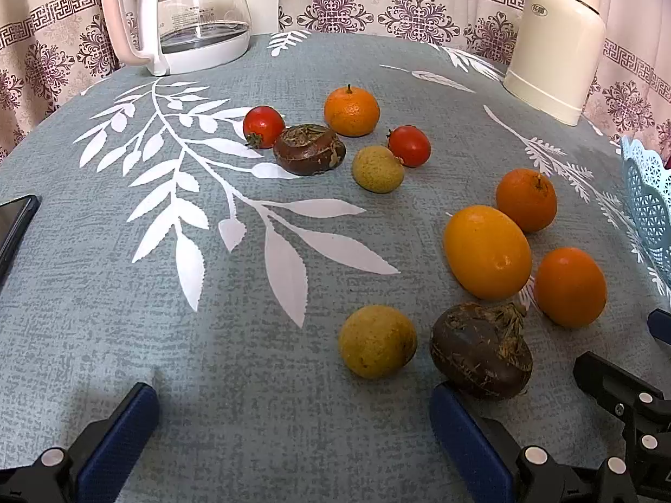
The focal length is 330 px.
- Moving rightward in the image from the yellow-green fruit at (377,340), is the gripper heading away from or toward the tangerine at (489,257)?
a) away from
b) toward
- b
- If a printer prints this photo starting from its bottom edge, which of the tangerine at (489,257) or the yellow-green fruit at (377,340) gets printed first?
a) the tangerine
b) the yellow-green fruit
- b
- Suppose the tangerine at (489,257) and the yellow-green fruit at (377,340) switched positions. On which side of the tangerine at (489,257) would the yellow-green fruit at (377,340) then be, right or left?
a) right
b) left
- a
